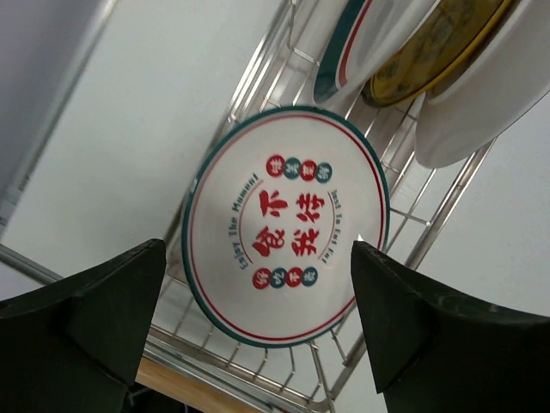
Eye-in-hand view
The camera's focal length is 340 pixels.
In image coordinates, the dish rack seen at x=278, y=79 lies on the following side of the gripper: right.
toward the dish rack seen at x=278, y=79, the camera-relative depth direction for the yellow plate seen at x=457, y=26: farther
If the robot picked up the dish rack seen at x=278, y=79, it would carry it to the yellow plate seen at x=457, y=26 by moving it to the right in the frame.
